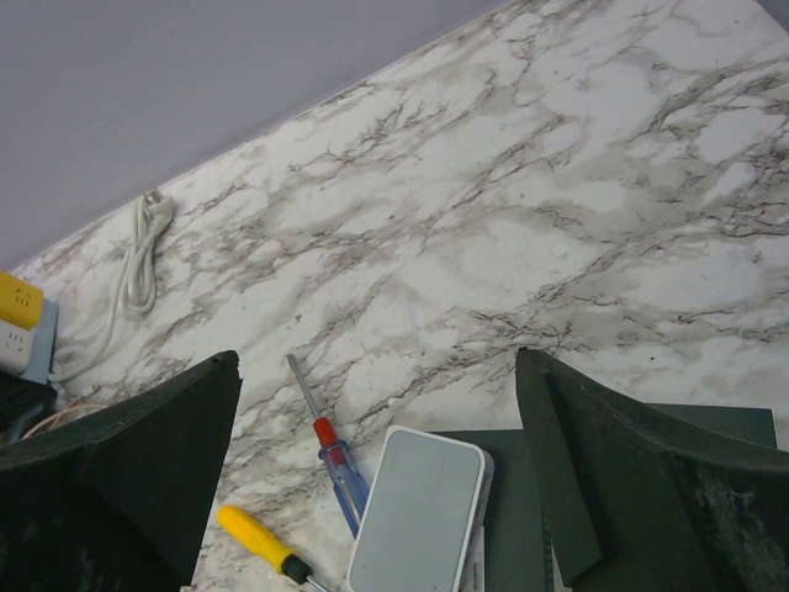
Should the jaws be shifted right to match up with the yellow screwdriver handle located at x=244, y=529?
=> No.
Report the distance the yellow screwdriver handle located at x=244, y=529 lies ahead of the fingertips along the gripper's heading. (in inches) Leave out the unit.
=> 0.9
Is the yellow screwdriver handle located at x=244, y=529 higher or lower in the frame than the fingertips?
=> Lower.
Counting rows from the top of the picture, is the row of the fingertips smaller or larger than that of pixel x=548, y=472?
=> Smaller.
